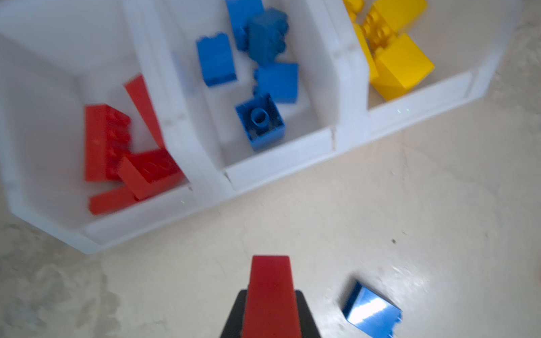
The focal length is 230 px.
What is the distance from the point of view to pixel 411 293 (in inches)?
8.06

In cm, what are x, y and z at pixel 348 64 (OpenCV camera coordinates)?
(5.1, -6.3, 14.8)

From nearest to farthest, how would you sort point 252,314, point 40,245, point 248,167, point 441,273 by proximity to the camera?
point 252,314
point 248,167
point 441,273
point 40,245

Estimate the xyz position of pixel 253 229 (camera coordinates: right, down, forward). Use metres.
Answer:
(-0.016, 0.055, 0.219)

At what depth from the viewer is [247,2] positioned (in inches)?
8.14

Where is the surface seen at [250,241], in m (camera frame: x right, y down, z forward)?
(-0.019, 0.066, 0.218)

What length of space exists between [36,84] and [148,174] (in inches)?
4.40

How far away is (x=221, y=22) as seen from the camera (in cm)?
23.6

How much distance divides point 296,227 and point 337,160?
7.3cm

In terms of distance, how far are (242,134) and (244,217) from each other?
0.247ft

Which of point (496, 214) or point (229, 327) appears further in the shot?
point (496, 214)

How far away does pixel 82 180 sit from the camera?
19.9 cm

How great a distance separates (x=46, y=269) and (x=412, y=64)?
1.258 ft

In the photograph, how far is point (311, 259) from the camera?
0.21 m

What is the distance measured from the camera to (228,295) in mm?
213

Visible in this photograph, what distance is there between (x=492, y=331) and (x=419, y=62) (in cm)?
23.4

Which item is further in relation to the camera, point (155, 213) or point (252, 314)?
point (155, 213)

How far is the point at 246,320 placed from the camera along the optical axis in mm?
65

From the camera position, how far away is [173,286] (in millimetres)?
217

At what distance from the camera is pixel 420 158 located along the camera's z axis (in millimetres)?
217

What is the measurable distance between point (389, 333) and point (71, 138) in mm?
321

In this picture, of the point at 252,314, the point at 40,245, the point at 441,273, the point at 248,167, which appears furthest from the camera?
the point at 40,245

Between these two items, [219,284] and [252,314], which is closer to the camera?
[252,314]
